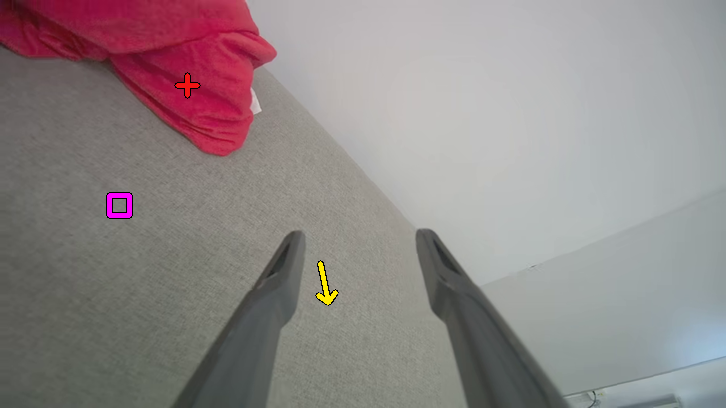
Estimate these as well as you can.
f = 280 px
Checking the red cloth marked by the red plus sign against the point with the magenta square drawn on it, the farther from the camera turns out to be the red cloth marked by the red plus sign.
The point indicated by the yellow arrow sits 23.3 cm from the camera.
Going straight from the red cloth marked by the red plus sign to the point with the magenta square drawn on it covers 9.3 cm.
